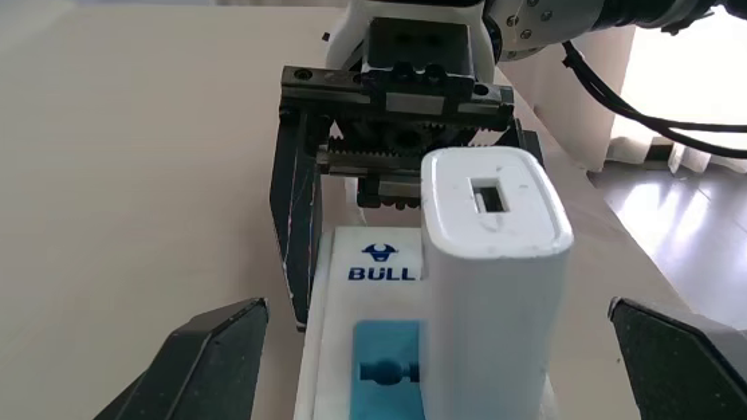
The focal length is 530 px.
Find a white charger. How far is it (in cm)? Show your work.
Pixel: (498, 235)
Opposite edges: (426, 294), (561, 295)
Size in pixels = sqrt((561 - 426)^2 + (295 - 294)^2) = 135 px
True size ≈ 2.3 cm
Distance from the camera = focal length * true size / size in pixels = 530 * 2.3 / 135 = 9.0 cm
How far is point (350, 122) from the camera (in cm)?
17.7
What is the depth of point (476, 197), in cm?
9.8
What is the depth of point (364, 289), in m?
0.15
